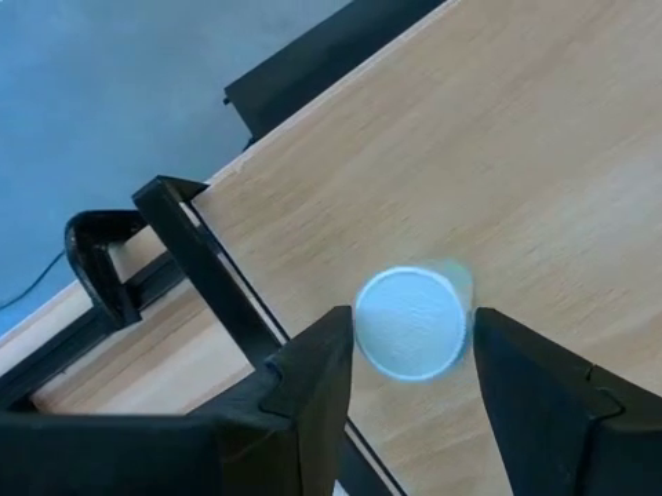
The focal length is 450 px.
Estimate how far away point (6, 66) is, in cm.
113.8
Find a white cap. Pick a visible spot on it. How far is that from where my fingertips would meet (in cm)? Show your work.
Where the fingertips would meet: pixel (422, 329), depth ~ 11.0 cm
White cap: pixel (413, 301), depth ~ 10.1 cm
Forward = object depth - fingertip depth = 10.1 - 11.0 = -0.9 cm
Right of the fingertips ~ -0.3 cm
Down from the fingertips ~ -0.8 cm
Distance = sqrt(forward**2 + right**2 + down**2) = sqrt((-0.9)**2 + (-0.3)**2 + (-0.8)**2) = 1.2 cm
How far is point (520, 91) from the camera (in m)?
0.159
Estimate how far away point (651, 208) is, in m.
0.159
